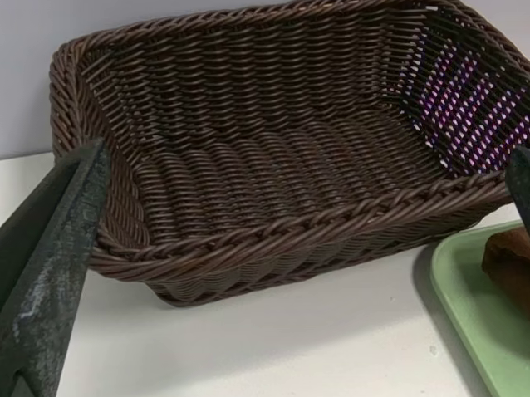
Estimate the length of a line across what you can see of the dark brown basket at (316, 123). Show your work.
Physical size ≈ 19.2 cm
Edge pixels: (290, 2), (352, 265)
Apparent size = sqrt((352 - 290)^2 + (265 - 2)^2) = 270 px
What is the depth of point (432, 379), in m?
0.306
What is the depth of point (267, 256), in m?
0.252
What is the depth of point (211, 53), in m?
0.382
